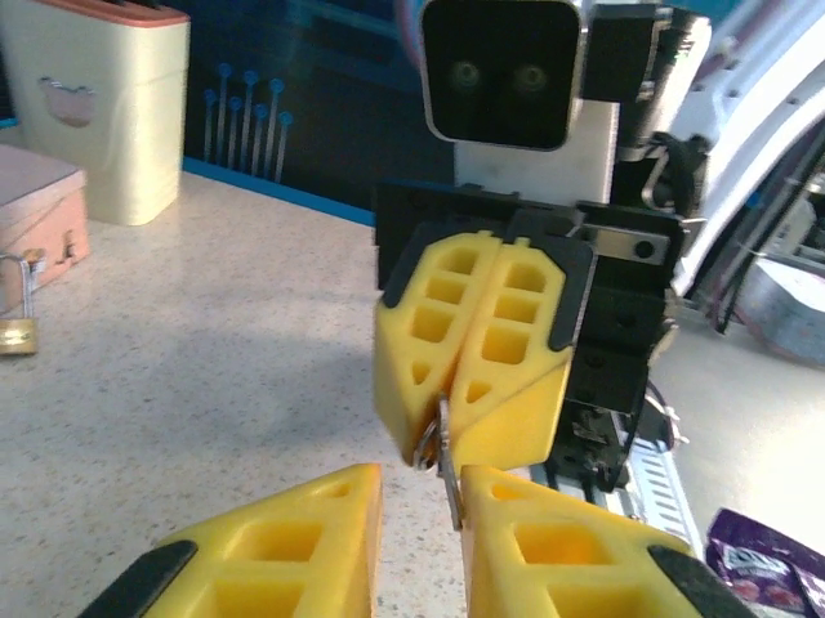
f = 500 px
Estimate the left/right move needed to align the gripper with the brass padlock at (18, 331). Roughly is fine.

left by 29 centimetres

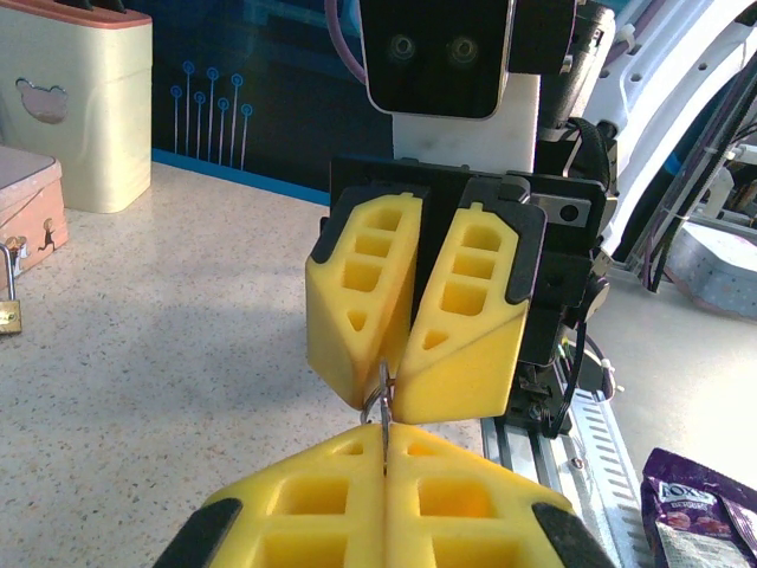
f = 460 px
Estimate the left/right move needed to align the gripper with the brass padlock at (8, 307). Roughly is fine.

left by 29 centimetres

